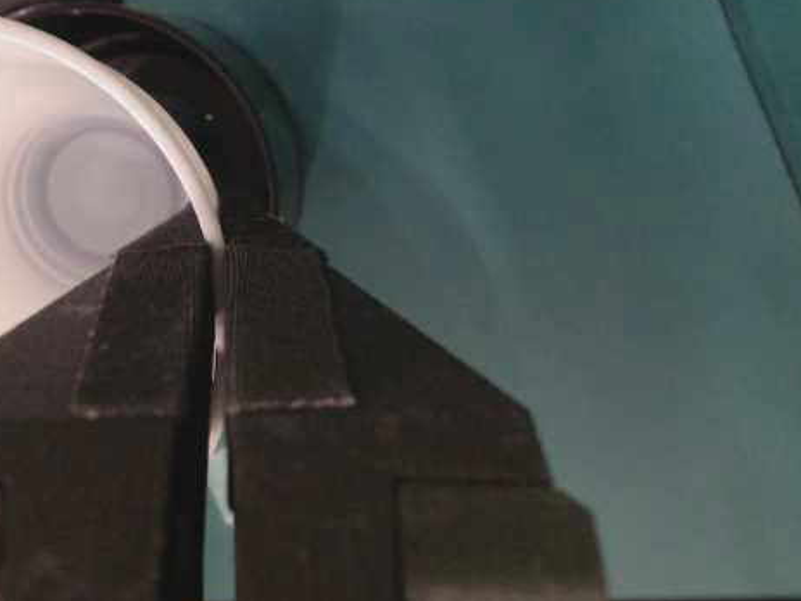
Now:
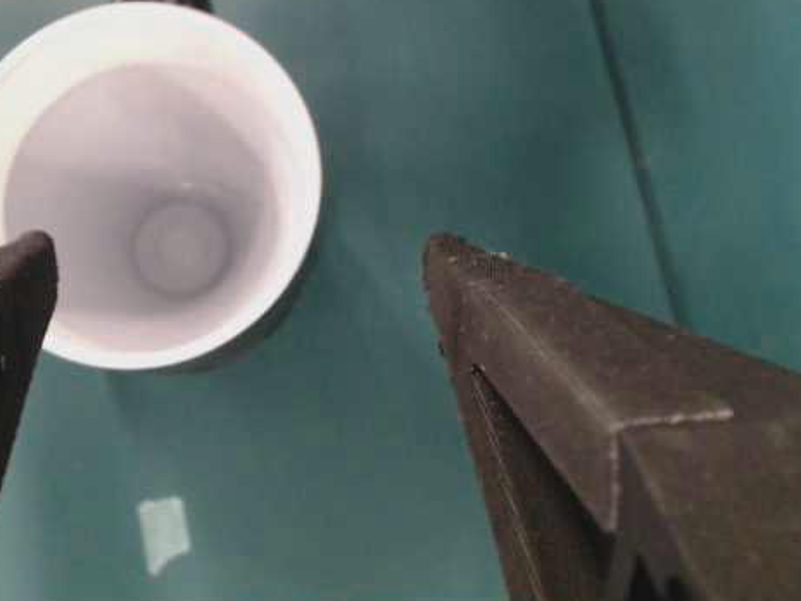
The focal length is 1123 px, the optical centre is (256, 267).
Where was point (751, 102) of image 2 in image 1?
out of view
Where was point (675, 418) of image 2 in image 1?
on the gripper
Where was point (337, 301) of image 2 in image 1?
[338, 186]
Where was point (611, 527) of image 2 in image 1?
on the gripper
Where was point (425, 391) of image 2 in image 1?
[461, 266]
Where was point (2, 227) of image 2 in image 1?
out of view
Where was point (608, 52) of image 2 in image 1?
out of view
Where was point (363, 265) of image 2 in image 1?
[359, 136]
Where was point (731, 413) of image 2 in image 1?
on the gripper
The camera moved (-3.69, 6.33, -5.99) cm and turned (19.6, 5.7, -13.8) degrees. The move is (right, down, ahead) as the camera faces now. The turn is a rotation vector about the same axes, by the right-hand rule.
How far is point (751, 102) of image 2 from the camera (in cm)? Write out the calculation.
Match in image 1: out of view, so can't triangulate
Depth by eye: about 32.5 cm
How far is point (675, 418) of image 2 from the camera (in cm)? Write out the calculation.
Match in image 1: it moves with the camera, so can't triangulate
Depth by eye: about 8.5 cm
